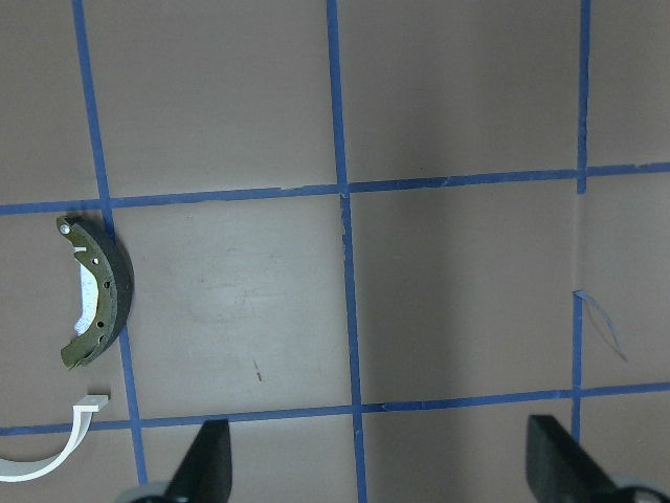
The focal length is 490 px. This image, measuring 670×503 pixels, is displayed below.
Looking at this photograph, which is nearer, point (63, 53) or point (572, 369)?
point (63, 53)

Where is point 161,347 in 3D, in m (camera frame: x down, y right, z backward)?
(0.102, -0.194, -0.524)

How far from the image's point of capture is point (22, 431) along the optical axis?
0.541 metres

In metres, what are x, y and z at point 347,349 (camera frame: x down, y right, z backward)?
(0.106, 0.004, -0.530)

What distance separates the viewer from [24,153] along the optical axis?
47.8 cm

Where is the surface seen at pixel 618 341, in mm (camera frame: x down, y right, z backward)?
(98, 301, -535)

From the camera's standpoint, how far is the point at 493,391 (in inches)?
21.40

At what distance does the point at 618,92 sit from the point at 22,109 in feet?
1.898

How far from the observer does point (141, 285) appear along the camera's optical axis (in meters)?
0.509

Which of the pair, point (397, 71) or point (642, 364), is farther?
point (642, 364)

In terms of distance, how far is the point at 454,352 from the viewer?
0.533 m

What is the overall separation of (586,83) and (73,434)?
2.086 feet

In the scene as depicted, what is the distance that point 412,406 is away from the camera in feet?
1.790

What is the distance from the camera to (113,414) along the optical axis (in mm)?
539

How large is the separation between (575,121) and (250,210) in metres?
0.334

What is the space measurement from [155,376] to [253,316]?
128mm

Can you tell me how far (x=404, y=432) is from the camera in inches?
21.71

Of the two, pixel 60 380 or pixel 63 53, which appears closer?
pixel 63 53

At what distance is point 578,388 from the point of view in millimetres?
546

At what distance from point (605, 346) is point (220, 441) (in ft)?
1.705

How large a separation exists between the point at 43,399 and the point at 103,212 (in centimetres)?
22.3
